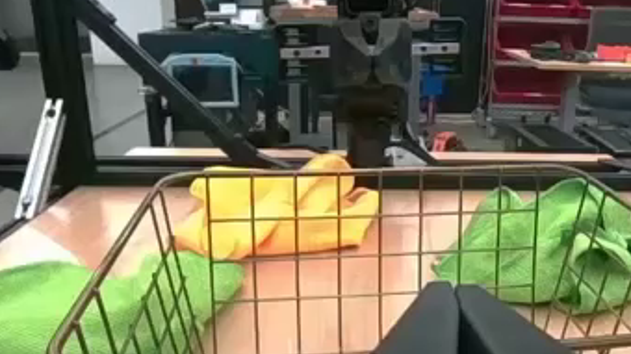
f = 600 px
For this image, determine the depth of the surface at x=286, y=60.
2660 mm

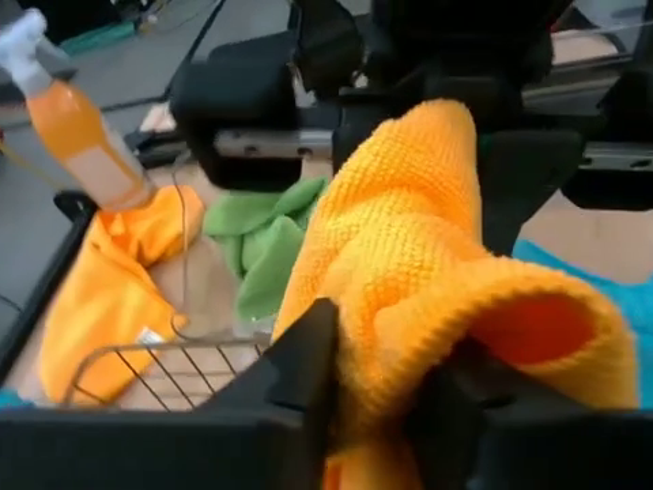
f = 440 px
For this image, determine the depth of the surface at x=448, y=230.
94 mm

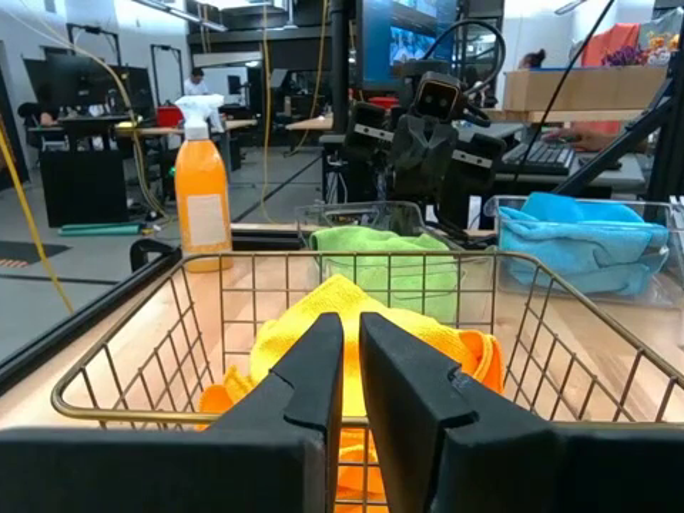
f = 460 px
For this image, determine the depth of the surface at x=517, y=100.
2382 mm

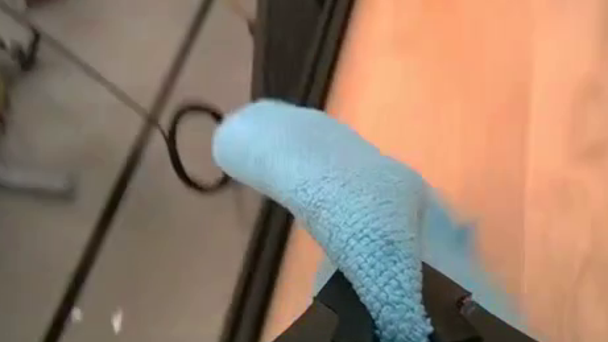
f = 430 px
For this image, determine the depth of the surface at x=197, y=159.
1557 mm

